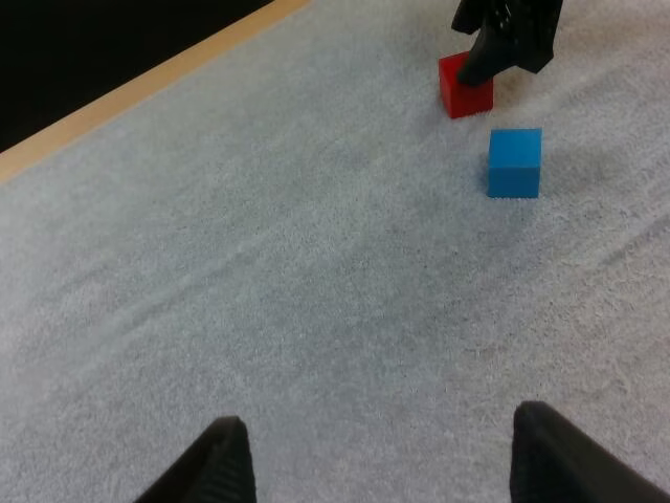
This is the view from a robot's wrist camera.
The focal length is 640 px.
Prompt: To move the red cube located at (464,100) to the centre of the picture, should it be slid left or right?
Response: left

Prompt: If the blue cube located at (515,149) were pushed a little toward the right edge of the frame, would it get farther from the centre?
Response: yes

